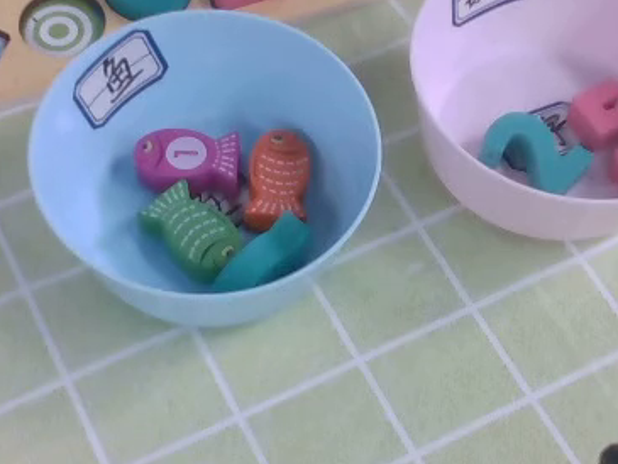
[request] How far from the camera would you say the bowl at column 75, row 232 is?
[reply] 36.4 centimetres
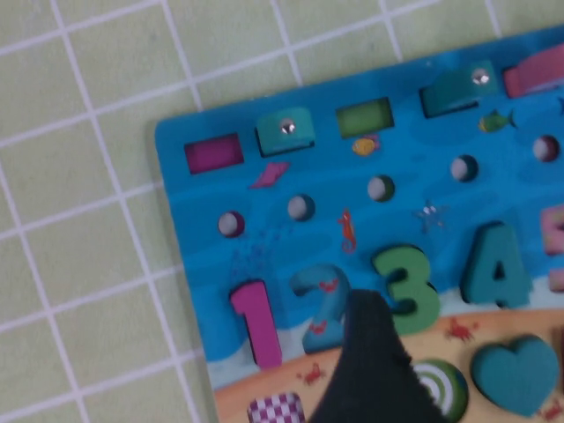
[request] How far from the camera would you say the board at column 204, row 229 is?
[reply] 25.0 centimetres
